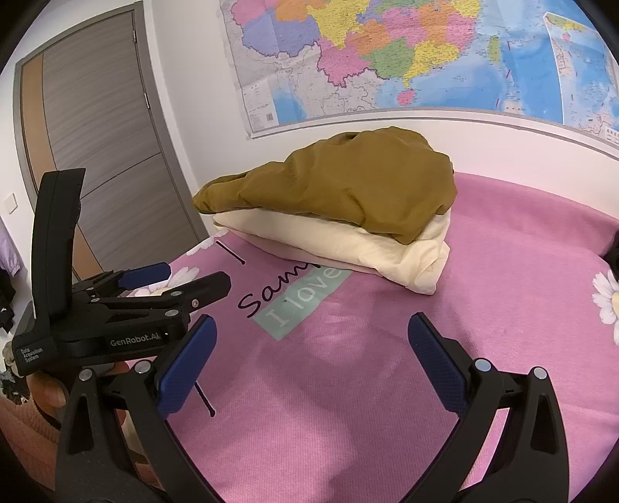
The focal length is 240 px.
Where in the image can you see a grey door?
(97, 136)

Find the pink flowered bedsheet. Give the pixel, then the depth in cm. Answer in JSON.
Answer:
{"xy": [387, 387], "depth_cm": 15.1}

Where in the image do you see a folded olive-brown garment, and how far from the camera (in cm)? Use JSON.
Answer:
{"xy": [341, 186], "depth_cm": 21.9}

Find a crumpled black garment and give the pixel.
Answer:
(613,252)

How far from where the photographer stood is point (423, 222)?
199 millimetres

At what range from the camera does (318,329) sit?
0.214 meters

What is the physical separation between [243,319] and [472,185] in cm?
39.0

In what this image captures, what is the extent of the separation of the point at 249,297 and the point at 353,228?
145mm

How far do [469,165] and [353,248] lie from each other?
276mm

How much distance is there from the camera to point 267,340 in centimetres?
21.6

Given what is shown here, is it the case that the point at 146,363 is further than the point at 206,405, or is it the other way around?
the point at 206,405

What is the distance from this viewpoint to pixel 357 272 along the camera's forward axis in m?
0.267

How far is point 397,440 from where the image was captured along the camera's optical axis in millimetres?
114

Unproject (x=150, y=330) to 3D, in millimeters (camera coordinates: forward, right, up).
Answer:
(86, -73, -36)

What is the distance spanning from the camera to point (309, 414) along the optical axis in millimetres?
148

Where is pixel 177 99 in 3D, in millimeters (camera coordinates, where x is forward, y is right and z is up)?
(905, -685, 776)

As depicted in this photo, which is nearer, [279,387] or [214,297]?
[214,297]

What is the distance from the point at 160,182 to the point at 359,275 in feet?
4.314

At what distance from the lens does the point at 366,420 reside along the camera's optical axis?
13.4 cm

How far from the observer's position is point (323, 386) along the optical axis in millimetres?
166

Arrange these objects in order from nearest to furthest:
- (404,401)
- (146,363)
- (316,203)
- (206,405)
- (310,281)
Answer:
(146,363), (404,401), (206,405), (316,203), (310,281)

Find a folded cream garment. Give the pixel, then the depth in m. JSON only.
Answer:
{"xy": [348, 244], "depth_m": 0.233}
